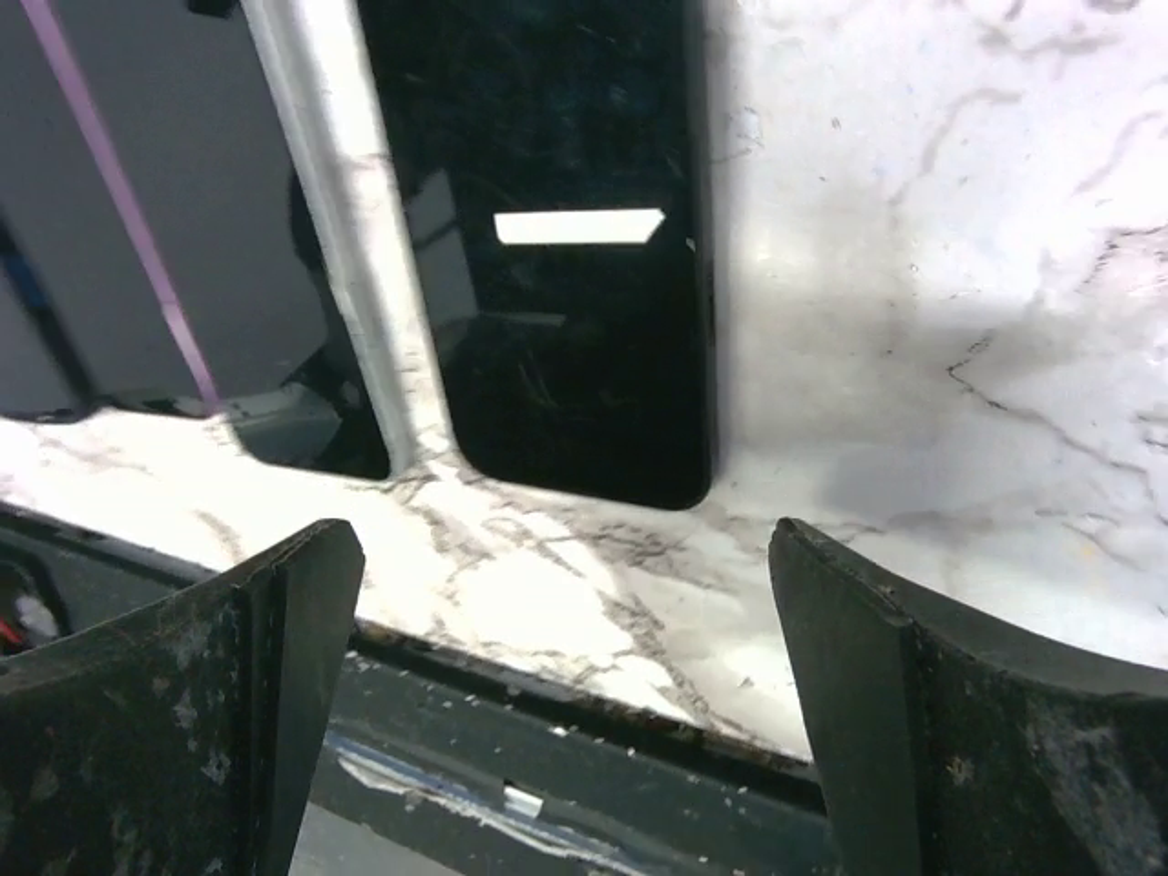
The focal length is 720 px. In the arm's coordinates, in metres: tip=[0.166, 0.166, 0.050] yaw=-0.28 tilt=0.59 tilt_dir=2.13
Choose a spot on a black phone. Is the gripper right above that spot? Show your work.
Black phone: at (544, 119)
Spot straight below the gripper: (619, 474)
Offset right in the image ≈ -0.013 m
Offset up in the image ≈ 0.077 m
Image right, in the arm's axes = (cos(yaw), sin(yaw)) = (cos(-0.28), sin(-0.28)) = (0.961, -0.276)
Image up, in the arm's axes = (-sin(yaw), cos(yaw)) = (0.276, 0.961)
Move = offset right * image right + offset up * image up = -0.013 * (0.961, -0.276) + 0.077 * (0.276, 0.961) = (0.009, 0.078) m
New position = tip + move = (0.166, 0.166) + (0.009, 0.078) = (0.175, 0.244) m
Length of the move = sqrt(0.009^2 + 0.078^2) = 0.079 m
Lined up (within 0.02 m)? 0.079 >= 0.02, so no
